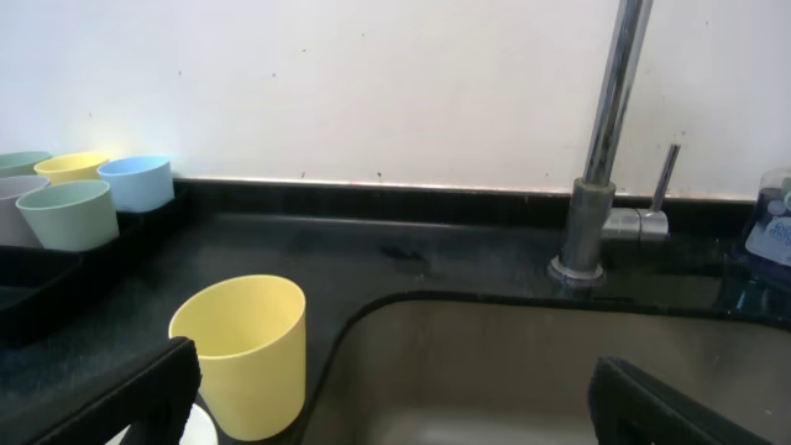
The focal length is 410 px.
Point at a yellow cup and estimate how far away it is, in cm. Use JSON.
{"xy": [240, 319], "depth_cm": 27.4}
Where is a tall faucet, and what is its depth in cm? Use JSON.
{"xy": [597, 221], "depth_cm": 37.6}
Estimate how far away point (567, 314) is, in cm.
37.7
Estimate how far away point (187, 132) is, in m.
0.518
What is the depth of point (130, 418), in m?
0.072
